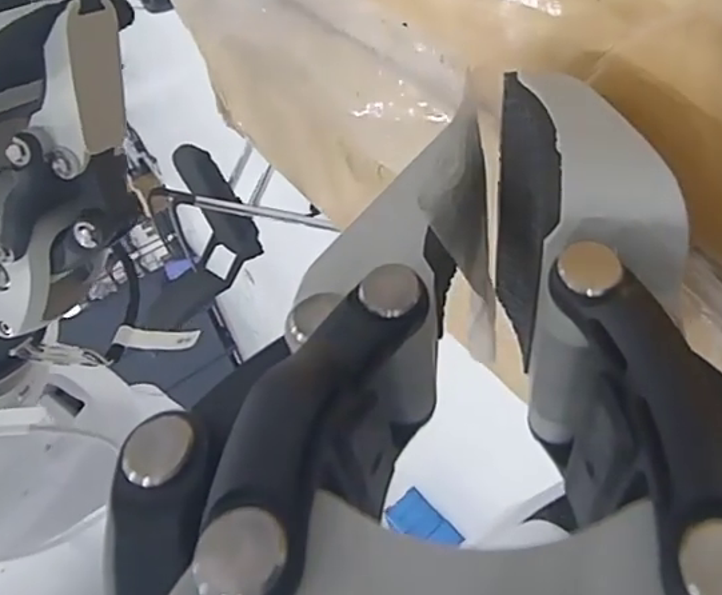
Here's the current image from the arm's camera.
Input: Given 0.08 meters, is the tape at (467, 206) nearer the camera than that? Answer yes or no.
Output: No
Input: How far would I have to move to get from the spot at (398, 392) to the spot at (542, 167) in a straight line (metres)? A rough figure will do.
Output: 0.04 meters
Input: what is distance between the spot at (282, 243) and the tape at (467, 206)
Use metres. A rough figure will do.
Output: 3.44 meters
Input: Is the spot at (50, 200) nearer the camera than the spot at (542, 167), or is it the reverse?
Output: The spot at (542, 167)
